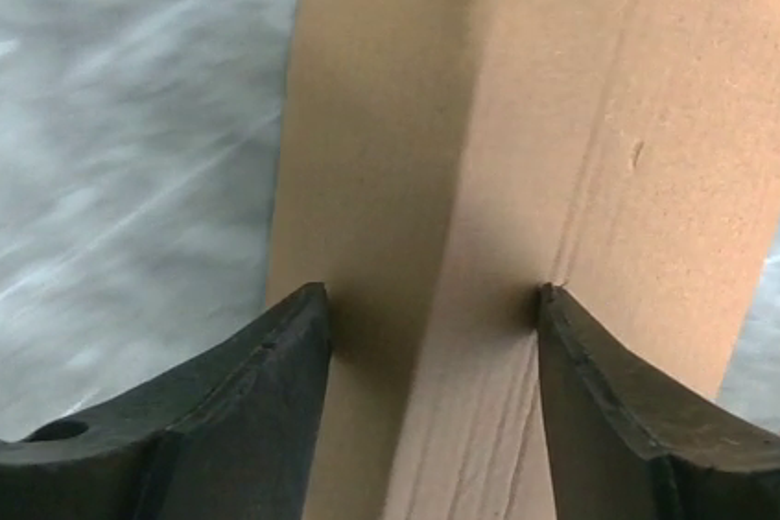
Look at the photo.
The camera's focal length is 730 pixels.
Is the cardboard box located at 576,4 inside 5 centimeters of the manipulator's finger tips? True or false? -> false
